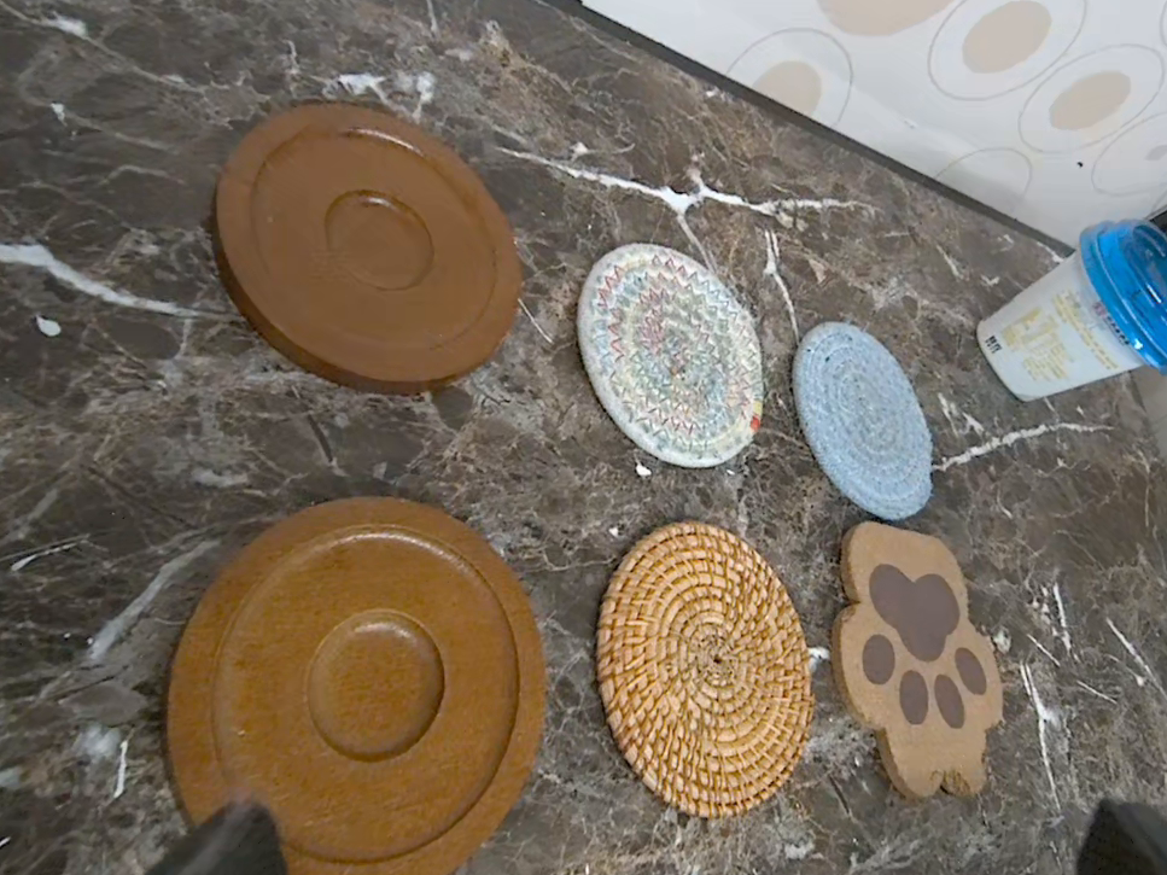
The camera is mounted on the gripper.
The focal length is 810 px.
[request] How wide does the whitish woven coaster at pixel <666, 333> measure? In cm, please. Just the number.
[reply] 10.3
[request] Which is nearer in depth, the whitish woven coaster at pixel <666, 333> or the grey-blue coaster at pixel <852, 394>?
[reply] whitish woven coaster
[request] distance camera the brown disc at pixel <352, 705>
In cm, please. Just the number.
[reply] 24.4
